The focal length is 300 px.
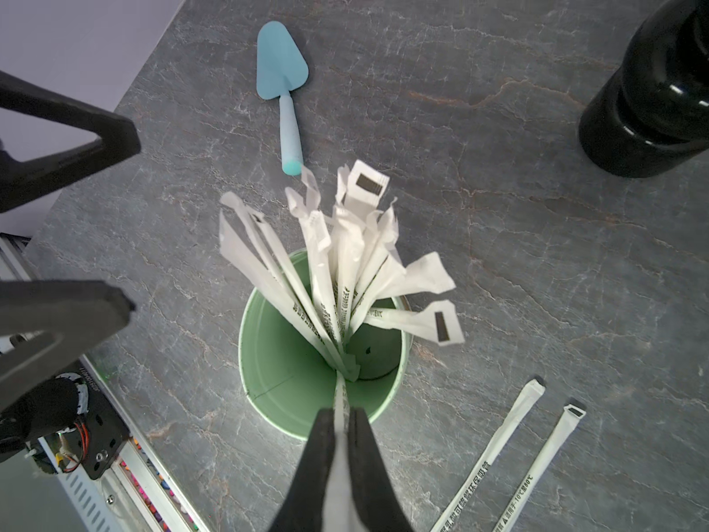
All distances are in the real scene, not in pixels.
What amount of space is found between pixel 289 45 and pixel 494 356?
16.38 inches

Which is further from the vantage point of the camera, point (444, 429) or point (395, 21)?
point (395, 21)

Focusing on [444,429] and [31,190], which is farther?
[444,429]

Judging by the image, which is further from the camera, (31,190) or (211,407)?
(211,407)

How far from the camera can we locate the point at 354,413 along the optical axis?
0.091 metres

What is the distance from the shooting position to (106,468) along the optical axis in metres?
0.366

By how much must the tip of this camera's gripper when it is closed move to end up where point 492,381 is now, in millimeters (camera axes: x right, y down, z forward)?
(136, 53, 199)

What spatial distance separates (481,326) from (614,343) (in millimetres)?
108

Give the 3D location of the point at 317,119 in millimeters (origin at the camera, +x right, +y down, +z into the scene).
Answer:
(-47, -172, 370)

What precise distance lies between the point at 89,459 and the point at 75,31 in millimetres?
543

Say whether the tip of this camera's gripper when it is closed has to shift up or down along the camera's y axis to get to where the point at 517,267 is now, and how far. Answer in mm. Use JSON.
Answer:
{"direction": "up", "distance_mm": 47}

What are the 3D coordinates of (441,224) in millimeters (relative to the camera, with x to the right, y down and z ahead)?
(91, -42, 323)

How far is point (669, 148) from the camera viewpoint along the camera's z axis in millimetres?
247

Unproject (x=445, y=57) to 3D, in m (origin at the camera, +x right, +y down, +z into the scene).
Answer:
(0.103, -0.224, 0.345)

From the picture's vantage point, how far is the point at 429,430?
0.986 ft

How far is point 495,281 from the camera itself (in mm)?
306

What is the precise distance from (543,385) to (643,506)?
106 mm

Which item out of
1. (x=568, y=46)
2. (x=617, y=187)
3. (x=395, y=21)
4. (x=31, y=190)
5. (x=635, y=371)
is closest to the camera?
(x=31, y=190)

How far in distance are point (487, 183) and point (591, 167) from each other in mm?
93

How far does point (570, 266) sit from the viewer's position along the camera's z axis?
29.5 centimetres

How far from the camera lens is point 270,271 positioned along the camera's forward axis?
13.9 centimetres

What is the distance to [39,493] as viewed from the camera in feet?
1.266

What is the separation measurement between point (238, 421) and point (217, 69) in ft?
1.456

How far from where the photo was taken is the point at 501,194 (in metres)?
0.315

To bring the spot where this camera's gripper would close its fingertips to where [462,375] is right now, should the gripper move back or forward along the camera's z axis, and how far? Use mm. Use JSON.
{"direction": "forward", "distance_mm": 205}

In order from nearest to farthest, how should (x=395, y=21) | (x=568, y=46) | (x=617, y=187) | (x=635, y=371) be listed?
(x=635, y=371) → (x=617, y=187) → (x=568, y=46) → (x=395, y=21)

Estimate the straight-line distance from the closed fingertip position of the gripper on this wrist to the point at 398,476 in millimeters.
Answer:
254
